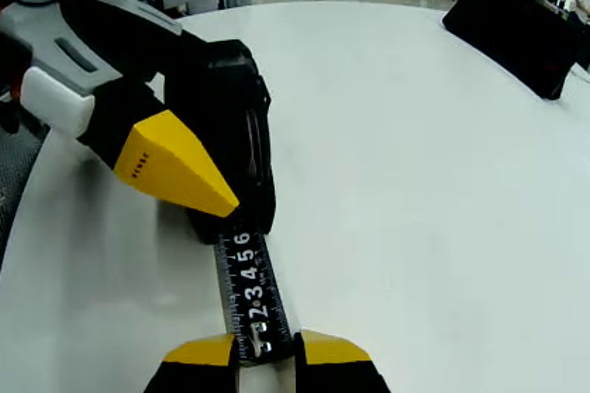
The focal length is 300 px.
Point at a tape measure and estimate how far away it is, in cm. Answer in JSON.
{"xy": [251, 297], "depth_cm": 12.4}
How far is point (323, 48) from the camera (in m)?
0.30
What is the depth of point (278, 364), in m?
0.12
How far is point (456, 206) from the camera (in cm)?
16.0
